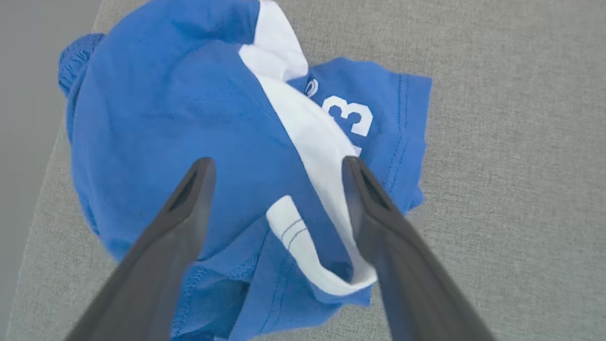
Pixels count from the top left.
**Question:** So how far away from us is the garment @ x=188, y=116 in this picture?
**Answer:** ~0.166 m

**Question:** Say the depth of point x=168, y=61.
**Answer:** ~0.167 m

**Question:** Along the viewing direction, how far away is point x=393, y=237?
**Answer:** ~0.081 m

